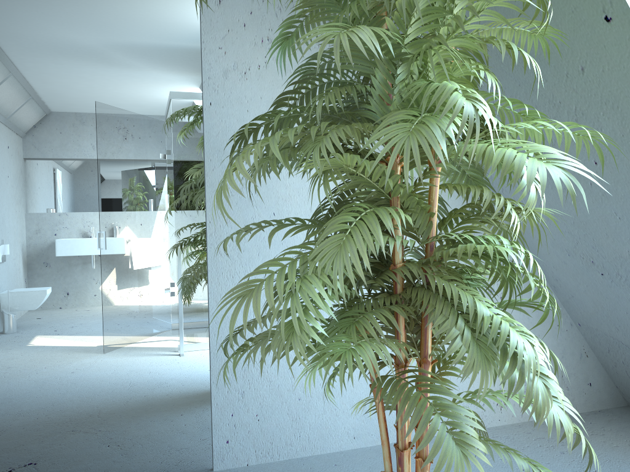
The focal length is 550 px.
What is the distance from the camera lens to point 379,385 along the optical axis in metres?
1.25

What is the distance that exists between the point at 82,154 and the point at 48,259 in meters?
0.43

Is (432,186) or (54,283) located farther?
(54,283)

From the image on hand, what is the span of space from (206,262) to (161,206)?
0.96 ft

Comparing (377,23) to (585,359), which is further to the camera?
(585,359)

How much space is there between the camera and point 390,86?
1.28m

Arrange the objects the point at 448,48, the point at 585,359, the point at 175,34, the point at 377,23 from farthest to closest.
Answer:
the point at 585,359 → the point at 175,34 → the point at 377,23 → the point at 448,48

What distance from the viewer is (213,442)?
90.3 inches

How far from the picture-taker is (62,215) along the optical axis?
83.3 inches

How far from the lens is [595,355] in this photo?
289 cm

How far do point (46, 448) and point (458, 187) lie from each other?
185 cm

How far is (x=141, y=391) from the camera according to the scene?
2216 millimetres

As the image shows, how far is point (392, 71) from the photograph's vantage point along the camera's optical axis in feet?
4.16

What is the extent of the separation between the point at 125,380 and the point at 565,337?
216 centimetres

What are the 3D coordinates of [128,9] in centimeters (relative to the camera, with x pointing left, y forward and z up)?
(74, 217, 90)

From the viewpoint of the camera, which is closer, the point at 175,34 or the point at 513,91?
the point at 513,91

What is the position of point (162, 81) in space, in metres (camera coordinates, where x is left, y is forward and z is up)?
(0.62, 2.22, 0.63)

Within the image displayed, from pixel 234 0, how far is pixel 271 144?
143 centimetres

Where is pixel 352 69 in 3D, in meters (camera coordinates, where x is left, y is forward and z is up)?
(-0.10, 1.38, 0.42)

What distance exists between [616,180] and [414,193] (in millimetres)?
973

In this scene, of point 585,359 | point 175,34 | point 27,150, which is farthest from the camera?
point 585,359

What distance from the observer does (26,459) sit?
2094mm

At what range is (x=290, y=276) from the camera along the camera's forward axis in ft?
3.63
